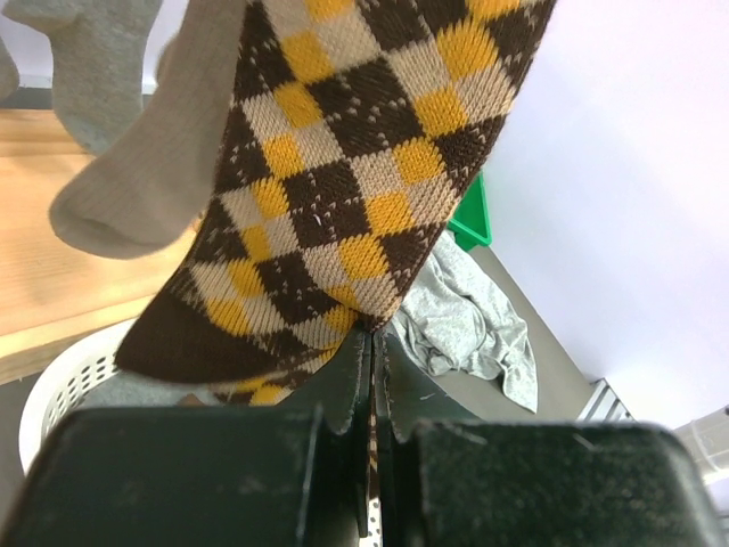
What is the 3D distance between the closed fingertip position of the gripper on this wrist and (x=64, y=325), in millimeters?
301

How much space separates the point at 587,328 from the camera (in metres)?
0.843

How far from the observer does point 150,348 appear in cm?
16.8

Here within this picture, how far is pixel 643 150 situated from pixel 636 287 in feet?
0.761

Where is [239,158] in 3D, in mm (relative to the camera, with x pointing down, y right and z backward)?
(-36, -40, -137)

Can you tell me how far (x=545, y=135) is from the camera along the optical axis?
821mm

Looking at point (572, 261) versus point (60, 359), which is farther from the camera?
point (572, 261)

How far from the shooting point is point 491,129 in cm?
10.7

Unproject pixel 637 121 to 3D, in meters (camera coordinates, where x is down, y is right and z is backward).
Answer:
(-0.249, 0.435, -0.718)

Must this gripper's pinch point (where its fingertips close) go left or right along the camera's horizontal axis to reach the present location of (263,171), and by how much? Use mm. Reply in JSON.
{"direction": "left", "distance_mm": 33}

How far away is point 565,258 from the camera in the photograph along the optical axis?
2.755 ft

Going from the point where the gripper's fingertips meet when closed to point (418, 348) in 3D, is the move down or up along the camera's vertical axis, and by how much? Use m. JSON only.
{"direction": "down", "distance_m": 0.079}

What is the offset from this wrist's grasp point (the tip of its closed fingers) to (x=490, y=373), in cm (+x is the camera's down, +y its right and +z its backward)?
(12.8, 17.7, -51.0)

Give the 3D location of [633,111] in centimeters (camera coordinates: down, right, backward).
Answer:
(-26.6, 42.9, -71.7)

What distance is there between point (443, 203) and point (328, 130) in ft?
0.124

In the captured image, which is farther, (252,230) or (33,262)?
(33,262)

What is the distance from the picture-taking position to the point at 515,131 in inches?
33.75

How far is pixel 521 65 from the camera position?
0.101 metres

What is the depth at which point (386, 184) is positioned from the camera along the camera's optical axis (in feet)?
0.386

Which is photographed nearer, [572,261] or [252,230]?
[252,230]

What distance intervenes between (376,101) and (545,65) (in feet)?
2.690

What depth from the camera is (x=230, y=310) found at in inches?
6.00

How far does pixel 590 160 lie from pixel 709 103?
0.179m

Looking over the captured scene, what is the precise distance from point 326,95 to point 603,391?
878 millimetres

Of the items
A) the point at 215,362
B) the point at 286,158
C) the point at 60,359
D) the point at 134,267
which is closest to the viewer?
the point at 286,158

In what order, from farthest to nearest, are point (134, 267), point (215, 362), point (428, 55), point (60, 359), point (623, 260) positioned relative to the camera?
point (623, 260) > point (134, 267) > point (60, 359) > point (215, 362) > point (428, 55)
